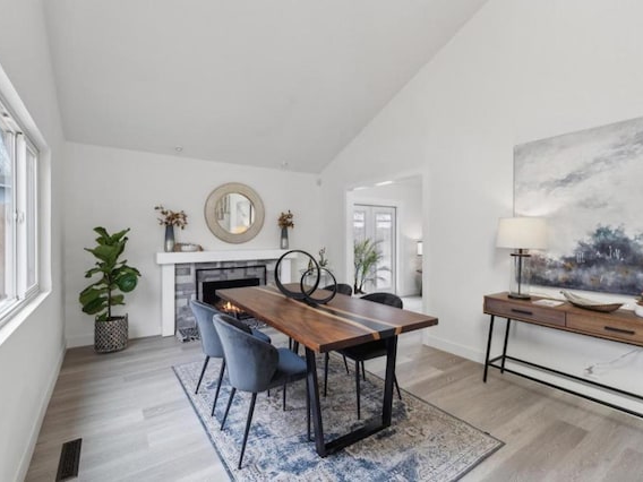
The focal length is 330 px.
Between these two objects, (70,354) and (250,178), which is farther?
(250,178)

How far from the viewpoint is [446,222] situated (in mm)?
3674

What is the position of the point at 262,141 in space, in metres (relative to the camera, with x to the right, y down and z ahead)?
(-0.82, -1.36, 4.51)

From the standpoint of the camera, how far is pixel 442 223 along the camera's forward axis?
12.2 feet

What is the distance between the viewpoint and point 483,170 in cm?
331

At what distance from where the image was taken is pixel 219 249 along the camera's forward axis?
475cm

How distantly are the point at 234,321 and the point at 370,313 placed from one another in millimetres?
912

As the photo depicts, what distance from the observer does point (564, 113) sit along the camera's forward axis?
2747mm

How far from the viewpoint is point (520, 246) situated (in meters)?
2.67

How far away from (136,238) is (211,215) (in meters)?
0.98

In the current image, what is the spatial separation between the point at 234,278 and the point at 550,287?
3741mm

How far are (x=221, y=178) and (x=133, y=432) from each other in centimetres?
340

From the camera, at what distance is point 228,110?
3830 mm

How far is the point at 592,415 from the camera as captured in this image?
7.85ft

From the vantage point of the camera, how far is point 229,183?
481cm

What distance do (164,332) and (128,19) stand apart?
3.33m

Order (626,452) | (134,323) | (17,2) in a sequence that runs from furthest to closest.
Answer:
1. (134,323)
2. (626,452)
3. (17,2)

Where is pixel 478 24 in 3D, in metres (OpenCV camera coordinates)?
(1.59, -2.20, 3.35)

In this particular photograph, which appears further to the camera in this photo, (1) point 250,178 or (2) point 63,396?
(1) point 250,178

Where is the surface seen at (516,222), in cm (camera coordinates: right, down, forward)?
(161, -15, 272)

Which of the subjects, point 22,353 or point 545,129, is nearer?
point 22,353

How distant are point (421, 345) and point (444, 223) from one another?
1.45 metres

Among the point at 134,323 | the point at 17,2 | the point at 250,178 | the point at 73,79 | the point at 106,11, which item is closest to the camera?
the point at 17,2
